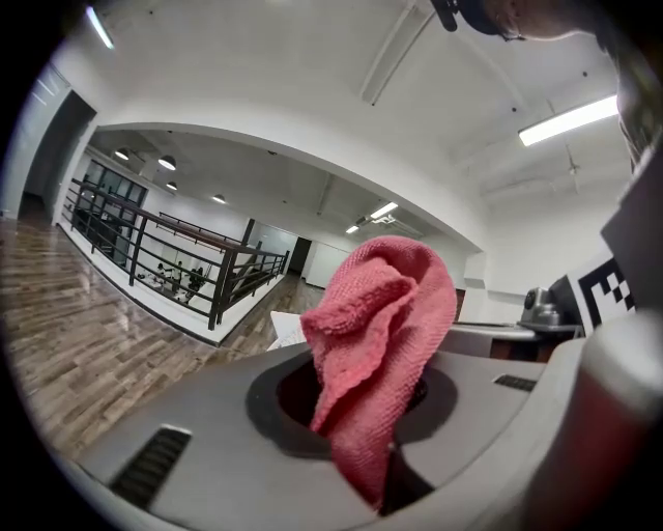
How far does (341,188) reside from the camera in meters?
4.288

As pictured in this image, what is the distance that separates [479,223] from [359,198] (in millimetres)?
3252

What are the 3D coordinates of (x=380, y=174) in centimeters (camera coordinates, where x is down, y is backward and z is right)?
(-96.3, -164.4, 40.4)

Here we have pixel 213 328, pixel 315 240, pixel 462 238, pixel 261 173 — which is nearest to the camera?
pixel 213 328

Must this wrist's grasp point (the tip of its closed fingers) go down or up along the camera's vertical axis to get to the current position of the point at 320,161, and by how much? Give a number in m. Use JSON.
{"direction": "up", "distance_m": 1.095}

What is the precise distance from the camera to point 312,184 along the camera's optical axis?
443.3 centimetres

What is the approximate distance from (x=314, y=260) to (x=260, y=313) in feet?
13.924

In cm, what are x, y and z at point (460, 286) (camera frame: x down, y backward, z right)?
(58.5, -277.2, 237.3)

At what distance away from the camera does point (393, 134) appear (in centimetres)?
171.7

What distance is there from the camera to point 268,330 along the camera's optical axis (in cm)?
187.4

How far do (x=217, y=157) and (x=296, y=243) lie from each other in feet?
14.531

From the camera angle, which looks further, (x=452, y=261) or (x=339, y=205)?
(x=339, y=205)

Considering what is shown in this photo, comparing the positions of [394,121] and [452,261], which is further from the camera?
[452,261]

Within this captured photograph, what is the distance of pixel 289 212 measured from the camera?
6261 mm

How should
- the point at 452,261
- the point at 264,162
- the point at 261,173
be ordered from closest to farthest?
the point at 452,261 < the point at 264,162 < the point at 261,173

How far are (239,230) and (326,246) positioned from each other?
12.522 feet

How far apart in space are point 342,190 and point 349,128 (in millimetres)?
2833

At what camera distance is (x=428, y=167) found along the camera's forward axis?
186.8 cm

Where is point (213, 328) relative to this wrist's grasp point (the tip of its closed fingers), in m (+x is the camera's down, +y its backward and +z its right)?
(0.641, -1.094, -1.316)

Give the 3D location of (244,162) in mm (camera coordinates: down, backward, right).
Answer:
(-2869, -3732, -2987)

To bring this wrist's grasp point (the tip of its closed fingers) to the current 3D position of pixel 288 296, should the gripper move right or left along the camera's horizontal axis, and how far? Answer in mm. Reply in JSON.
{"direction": "left", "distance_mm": 1506}

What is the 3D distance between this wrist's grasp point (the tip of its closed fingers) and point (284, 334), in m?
0.632

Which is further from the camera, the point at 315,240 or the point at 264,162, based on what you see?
the point at 315,240

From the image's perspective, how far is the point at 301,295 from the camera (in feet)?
14.680

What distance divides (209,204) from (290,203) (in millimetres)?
3718

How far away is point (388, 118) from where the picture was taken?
5.535 ft

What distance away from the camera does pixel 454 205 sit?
1982 mm
